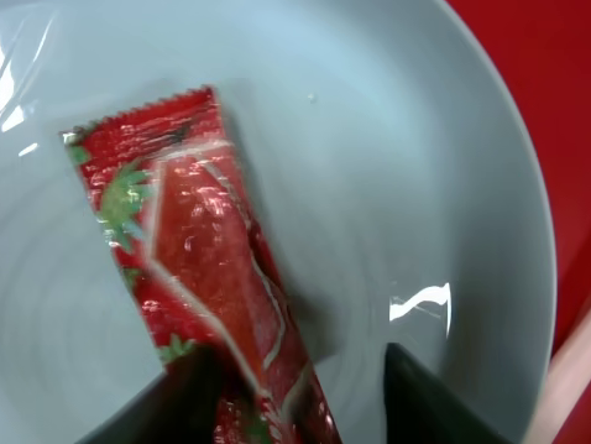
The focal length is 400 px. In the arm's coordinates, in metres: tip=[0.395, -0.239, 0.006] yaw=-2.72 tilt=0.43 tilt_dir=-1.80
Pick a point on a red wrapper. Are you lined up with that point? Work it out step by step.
Red wrapper: at (153, 153)
Where the gripper would land: (297, 364)
Gap right in the picture ~ -0.032 m
Gap up in the picture ~ 0.049 m
Picture right, in the arm's axes = (cos(yaw), sin(yaw)) = (cos(-2.72), sin(-2.72)) = (-0.912, -0.409)
Picture up, in the arm's axes = (-sin(yaw), cos(yaw)) = (0.409, -0.912)
Move = gap right * picture right + gap up * picture up = -0.032 * (-0.912, -0.409) + 0.049 * (0.409, -0.912) = (0.049, -0.032) m
Goal = tip + move = (0.395, -0.239) + (0.049, -0.032) = (0.444, -0.271) m
Length of the move = sqrt(0.049**2 + (-0.032)**2) = 0.059 m
Lined up (within 0.02 m)? 0.059 >= 0.02, so no
